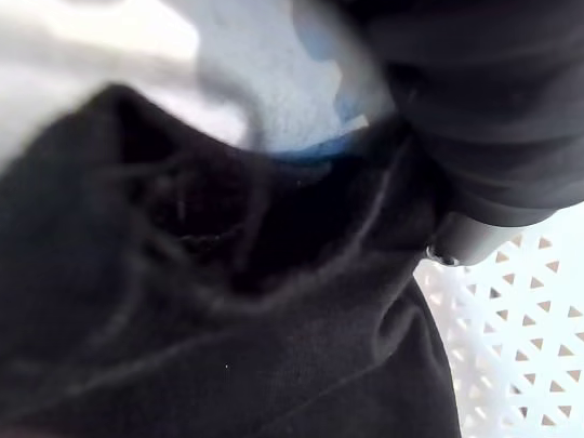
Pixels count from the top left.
From the lens, the spot at [70, 135] is about 7cm away.
distance from the spot at [466, 101] to the spot at [123, 386] is roughly 10cm
In this photo, of the spot at [414, 96] and the spot at [562, 103], the more distant one is the spot at [414, 96].
Along the camera's viewing axis, the spot at [466, 101] is 8cm out.
The distance from the spot at [295, 299] to the spot at [562, 103] is 7cm.
The vector from the spot at [70, 135] to the spot at [414, 96] has a length of 8cm.
